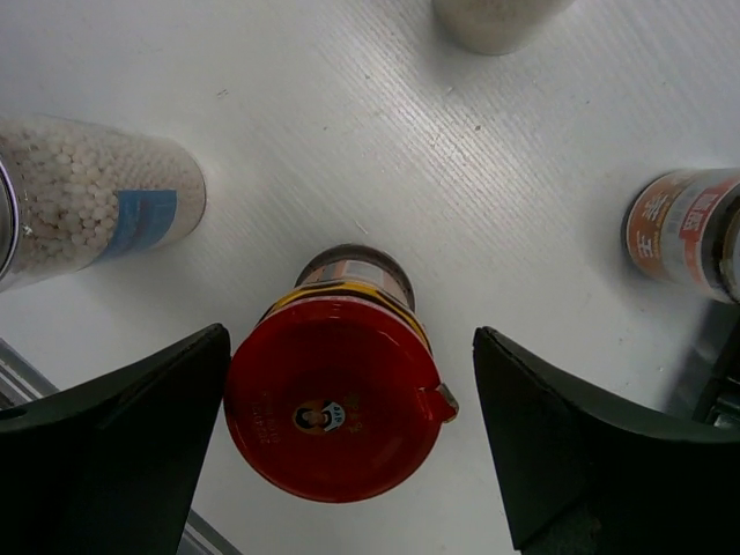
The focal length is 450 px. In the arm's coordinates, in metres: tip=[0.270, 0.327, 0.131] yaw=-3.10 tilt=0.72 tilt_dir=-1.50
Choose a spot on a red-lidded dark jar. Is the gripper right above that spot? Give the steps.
Red-lidded dark jar: at (335, 399)
Where the gripper would land: (351, 334)
Offset right in the picture ≈ -0.003 m
Offset up in the picture ≈ -0.012 m
Picture right, in the arm's axes = (cos(yaw), sin(yaw)) = (cos(-3.10), sin(-3.10)) = (-0.999, -0.042)
Picture up, in the arm's axes = (-sin(yaw), cos(yaw)) = (0.042, -0.999)
Move = offset right * picture right + offset up * picture up = -0.003 * (-0.999, -0.042) + (-0.012) * (0.042, -0.999) = (0.002, 0.012) m
Goal = tip + move = (0.270, 0.327) + (0.002, 0.012) = (0.272, 0.339) m
Distance to move = sqrt(0.002^2 + 0.012^2) = 0.012 m
Lined up (within 0.02 m)? 0.012 < 0.02, so yes
